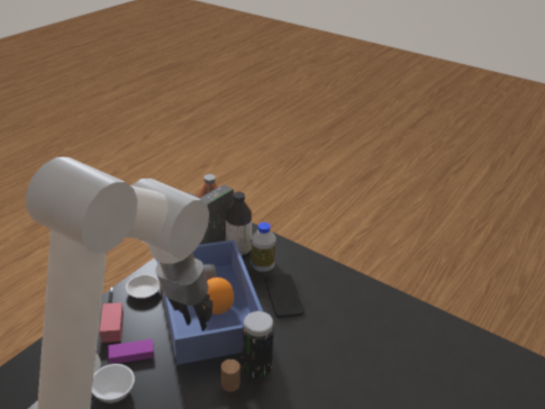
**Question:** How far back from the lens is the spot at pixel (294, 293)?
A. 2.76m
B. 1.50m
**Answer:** B.

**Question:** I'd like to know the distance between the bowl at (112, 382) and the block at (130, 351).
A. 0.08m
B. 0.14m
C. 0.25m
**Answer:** A.

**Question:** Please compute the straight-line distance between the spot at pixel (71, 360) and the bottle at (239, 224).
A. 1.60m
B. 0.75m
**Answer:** B.

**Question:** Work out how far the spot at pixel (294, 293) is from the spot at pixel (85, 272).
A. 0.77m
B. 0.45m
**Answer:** A.

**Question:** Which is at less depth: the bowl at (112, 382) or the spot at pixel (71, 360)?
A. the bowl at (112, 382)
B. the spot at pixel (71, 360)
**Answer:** B.

